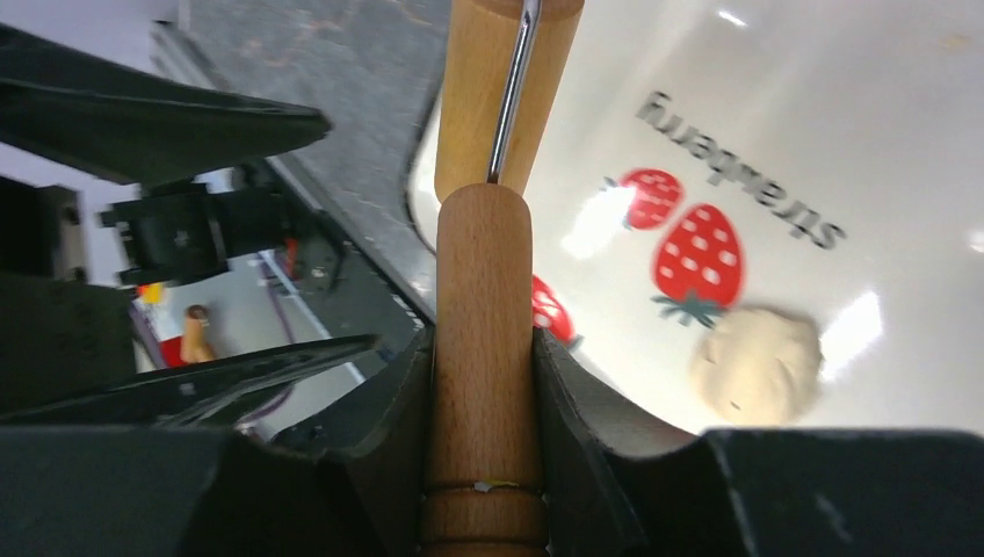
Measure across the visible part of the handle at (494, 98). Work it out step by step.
Physical span ≈ 3.7 cm
Opposite edges: (444, 94), (551, 104)
Span in pixels = √((551 − 444)² + (104 − 94)²) = 107 px
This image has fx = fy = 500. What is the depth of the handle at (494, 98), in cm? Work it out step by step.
Distance from the camera = focal length × physical span ÷ span in pixels = 500 × 3.7 ÷ 107 = 17.3 cm
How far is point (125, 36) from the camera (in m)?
0.590
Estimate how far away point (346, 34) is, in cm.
38.4
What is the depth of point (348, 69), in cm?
39.4
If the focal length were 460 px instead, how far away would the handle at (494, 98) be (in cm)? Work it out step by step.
Distance from the camera = focal length × physical span ÷ span in pixels = 460 × 3.7 ÷ 107 = 15.9 cm
